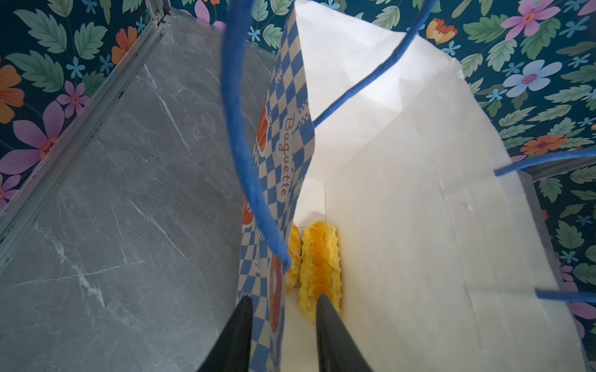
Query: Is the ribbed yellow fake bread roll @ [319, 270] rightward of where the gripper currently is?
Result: yep
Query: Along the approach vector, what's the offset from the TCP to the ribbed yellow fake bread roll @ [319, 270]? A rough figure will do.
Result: 15 centimeters
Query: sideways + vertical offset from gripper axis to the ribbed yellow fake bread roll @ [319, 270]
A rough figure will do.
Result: right 5 centimeters; down 14 centimeters
